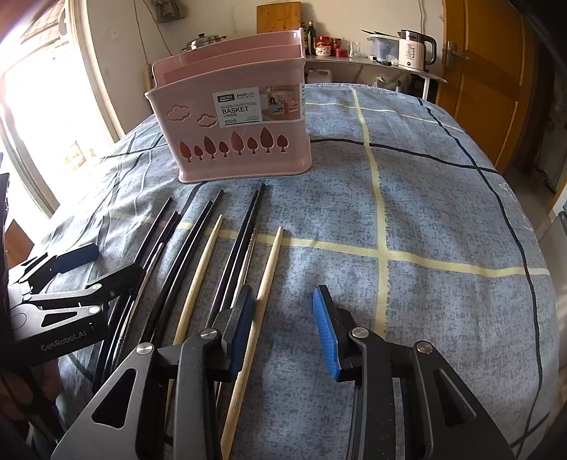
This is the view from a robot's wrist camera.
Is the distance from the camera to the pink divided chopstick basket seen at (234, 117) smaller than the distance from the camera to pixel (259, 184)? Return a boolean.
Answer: True
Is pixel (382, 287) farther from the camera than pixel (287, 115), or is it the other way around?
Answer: Pixel (287, 115).
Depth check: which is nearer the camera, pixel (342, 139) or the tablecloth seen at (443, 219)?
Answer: The tablecloth seen at (443, 219).
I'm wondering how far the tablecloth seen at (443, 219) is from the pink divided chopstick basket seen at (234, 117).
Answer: Around 7.8 inches.
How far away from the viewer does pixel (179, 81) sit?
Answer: Around 5.2 inches.
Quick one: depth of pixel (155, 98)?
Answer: Around 5.6 inches.
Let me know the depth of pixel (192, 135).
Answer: Around 7.0 inches.
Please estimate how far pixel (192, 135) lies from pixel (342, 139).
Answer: Around 6.7 inches.
